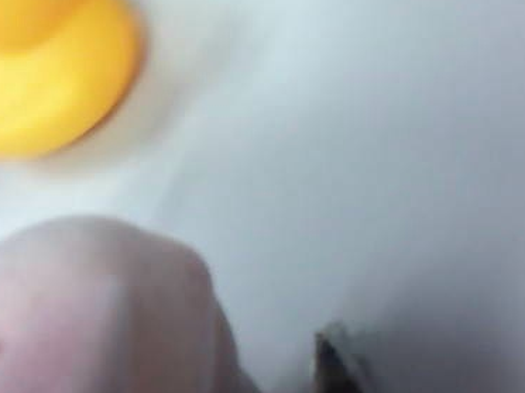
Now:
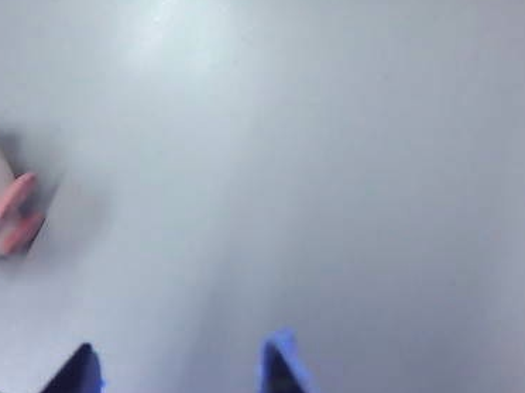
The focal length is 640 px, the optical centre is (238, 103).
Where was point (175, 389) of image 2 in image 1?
out of view
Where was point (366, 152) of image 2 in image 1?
out of view
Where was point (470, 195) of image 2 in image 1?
out of view
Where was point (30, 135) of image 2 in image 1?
out of view
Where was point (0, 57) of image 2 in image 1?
out of view
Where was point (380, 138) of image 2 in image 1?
out of view
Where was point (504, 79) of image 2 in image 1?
out of view
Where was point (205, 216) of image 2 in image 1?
out of view
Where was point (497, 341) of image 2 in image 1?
out of view
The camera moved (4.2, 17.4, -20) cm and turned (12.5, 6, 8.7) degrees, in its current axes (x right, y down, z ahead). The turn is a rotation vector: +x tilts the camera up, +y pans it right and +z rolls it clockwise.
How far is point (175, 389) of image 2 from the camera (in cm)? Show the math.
Same point in image 1: out of view, so can't triangulate
Depth by eye ~ 16.6 cm
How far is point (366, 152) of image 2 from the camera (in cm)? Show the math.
Same point in image 1: out of view, so can't triangulate
Depth by eye ~ 18.1 cm
